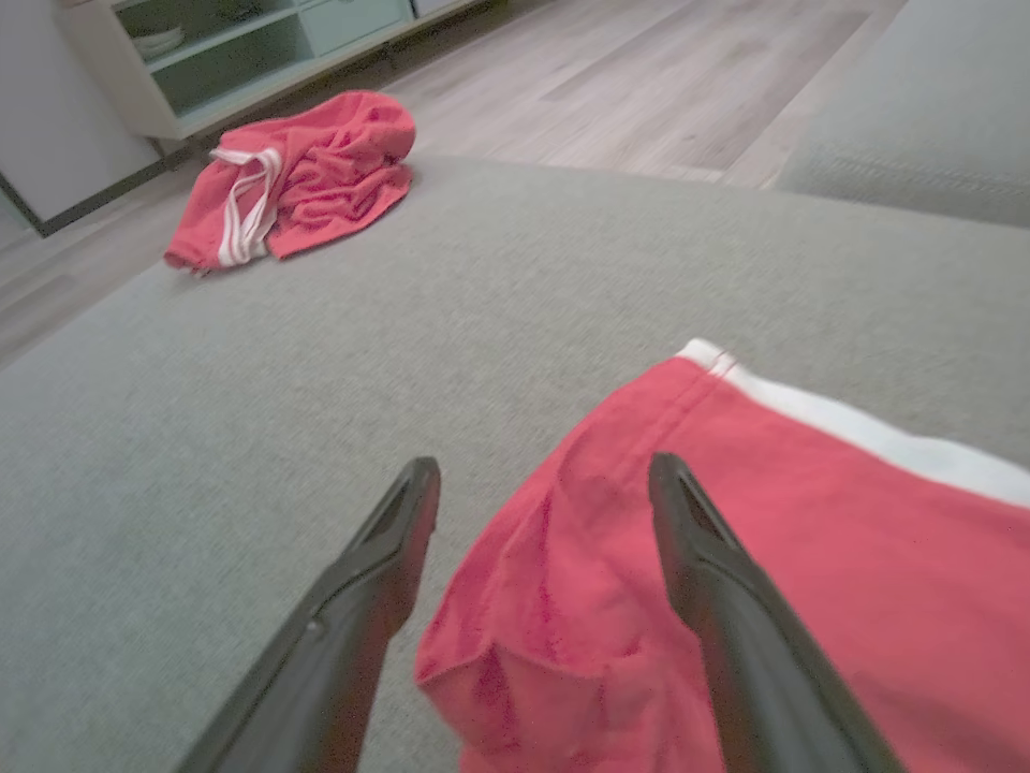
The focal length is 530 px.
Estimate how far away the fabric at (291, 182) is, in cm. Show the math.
Physical size ~ 19.2 cm
Endpoints: (182, 219), (412, 142)
Size in pixels = sqrt((412 - 182)**2 + (219 - 142)**2) = 243 px
Distance from the camera = focal length * physical size / size in pixels = 530 * 19.2 / 243 = 41.9 cm
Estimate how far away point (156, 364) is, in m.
0.32
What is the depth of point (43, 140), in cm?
156.6
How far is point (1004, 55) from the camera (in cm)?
43.6
